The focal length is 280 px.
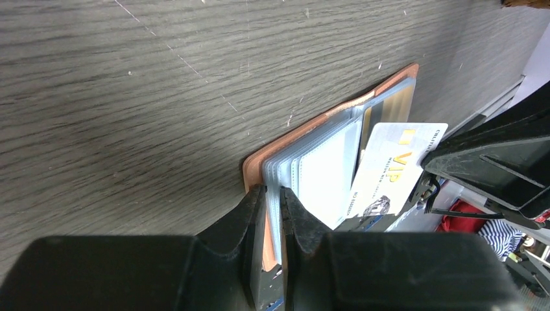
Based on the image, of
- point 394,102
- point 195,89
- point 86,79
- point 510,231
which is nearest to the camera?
point 86,79

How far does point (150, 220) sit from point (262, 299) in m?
0.14

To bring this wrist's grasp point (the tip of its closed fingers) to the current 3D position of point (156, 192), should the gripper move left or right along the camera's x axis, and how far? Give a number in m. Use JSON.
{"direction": "left", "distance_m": 0.045}

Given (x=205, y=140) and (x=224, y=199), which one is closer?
(x=205, y=140)

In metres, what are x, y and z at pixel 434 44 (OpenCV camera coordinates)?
(0.124, -0.088, 0.215)

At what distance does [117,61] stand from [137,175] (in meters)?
0.04

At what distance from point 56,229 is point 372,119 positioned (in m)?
0.17

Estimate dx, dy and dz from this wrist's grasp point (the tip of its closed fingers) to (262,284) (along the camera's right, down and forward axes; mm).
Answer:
(-7, 79, 63)

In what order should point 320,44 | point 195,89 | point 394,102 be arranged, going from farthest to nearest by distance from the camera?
point 394,102
point 320,44
point 195,89

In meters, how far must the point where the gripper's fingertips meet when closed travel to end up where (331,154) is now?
0.04

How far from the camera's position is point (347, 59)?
0.15 m

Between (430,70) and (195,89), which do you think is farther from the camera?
(430,70)

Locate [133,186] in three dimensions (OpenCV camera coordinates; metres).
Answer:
(-0.053, 0.011, 0.104)

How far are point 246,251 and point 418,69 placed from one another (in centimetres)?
20.6

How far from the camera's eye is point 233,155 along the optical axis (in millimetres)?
130

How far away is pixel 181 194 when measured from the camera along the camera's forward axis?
12.0 cm

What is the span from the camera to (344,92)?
0.542ft

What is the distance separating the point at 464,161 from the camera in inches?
7.36

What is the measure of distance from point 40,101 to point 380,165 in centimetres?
17.7

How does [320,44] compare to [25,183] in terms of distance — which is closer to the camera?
[25,183]

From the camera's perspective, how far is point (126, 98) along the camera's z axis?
8.8cm

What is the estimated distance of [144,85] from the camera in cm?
9.0

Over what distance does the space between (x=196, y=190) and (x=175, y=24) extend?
0.07m

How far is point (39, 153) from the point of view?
79 mm

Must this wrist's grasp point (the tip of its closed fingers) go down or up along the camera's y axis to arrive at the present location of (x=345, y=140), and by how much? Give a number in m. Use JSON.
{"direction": "up", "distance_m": 0.027}

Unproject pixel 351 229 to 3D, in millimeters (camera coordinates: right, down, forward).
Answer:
(80, 74, 289)

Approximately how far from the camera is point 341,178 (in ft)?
0.58
